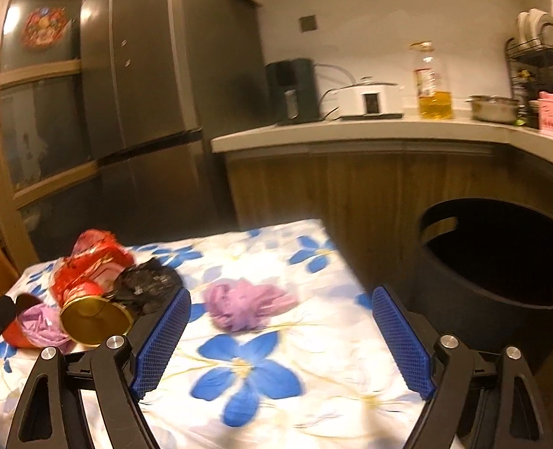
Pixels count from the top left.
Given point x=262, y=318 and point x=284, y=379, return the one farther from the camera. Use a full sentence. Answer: Comparing point x=262, y=318 with point x=284, y=379, the object at greater depth is point x=262, y=318.
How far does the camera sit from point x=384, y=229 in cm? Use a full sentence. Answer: Point x=384, y=229 sits 77.8 centimeters from the camera.
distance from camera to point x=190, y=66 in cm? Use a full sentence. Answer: From where the picture was taken, point x=190, y=66 is about 72.3 centimeters away.
